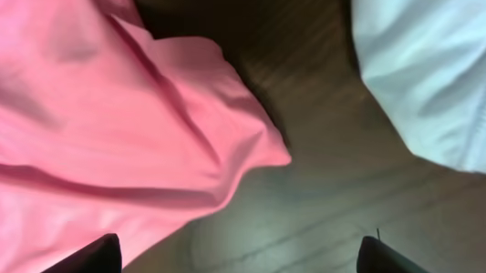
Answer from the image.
Operator: What's the image-vertical offset of the white garment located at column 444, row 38 from the gripper's line in the wrist camera in millimeters?
Robot: 61 up
Operator: Along the approach vector, what's the offset from the TCP to the pink cloth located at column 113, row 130 in millimeters?
Robot: 121
Operator: how far is the white garment in front of gripper along the direction its pointing
(Unit: millimeters)
Robot: 87
Operator: Are you pointing at the pink cloth closely enough that the miss is under 50 mm?
Robot: no
Operator: To get my fingers lined up with the white garment, which way and how far do I move sideways in millimeters?
Robot: 103 right
